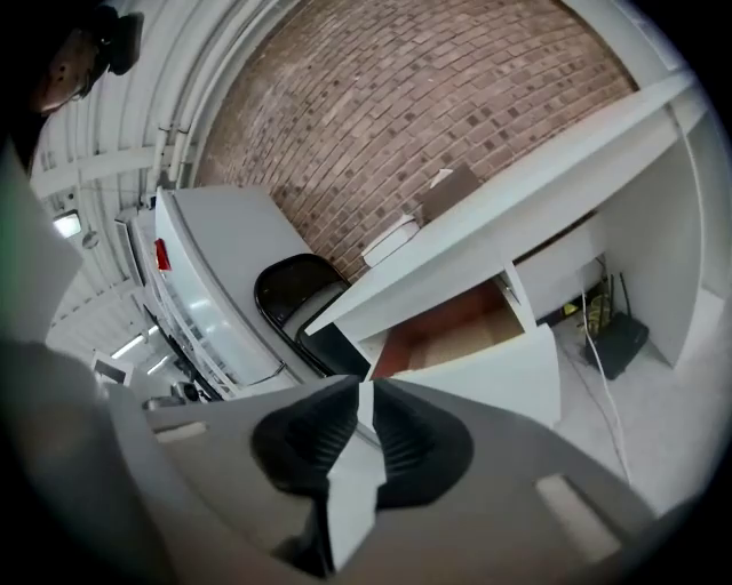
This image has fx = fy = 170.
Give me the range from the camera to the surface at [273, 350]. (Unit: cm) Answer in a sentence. It's 50.5 cm away.
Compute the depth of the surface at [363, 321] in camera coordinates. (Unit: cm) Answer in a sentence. The depth is 33.3 cm.
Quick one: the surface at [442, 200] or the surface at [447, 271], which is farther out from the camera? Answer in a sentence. The more distant is the surface at [442, 200].
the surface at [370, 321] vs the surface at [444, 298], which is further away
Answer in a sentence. The surface at [370, 321] sits farther back.
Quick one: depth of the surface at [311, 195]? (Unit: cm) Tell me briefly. About 84.3 cm.
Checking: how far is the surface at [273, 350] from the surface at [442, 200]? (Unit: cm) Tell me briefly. Looks like 76.1 cm.
